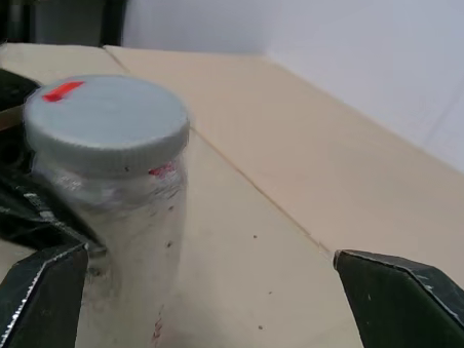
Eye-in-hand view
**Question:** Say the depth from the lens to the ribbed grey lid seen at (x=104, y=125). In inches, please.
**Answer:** 4.6 inches

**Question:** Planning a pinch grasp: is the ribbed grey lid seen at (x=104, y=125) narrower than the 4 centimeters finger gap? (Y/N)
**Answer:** N

